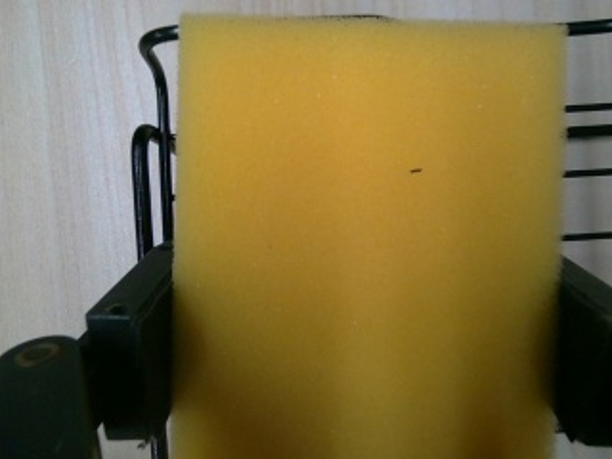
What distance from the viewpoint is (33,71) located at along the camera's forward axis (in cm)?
15.4

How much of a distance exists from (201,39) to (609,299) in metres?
0.081

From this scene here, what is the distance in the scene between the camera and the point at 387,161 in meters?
0.069

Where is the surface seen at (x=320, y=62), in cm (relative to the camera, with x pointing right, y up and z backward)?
(0.2, 2.8, -6.8)

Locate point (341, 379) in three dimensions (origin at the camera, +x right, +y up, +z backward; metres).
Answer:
(0.006, -0.026, -0.072)

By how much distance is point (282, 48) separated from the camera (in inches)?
2.68

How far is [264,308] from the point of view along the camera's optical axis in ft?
0.235

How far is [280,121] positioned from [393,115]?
0.061 feet

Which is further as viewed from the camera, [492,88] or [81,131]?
[81,131]

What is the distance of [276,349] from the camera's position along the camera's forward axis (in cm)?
7.2

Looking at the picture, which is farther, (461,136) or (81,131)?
(81,131)

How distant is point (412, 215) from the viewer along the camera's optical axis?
70 millimetres

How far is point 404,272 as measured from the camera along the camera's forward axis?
7.1 cm

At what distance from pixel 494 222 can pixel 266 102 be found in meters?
0.043

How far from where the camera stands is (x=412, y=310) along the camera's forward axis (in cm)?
7.2

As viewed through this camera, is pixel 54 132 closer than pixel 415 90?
No

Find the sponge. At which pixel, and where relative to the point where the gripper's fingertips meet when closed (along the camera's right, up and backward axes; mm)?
(371, 192), offset (2, 13, 43)
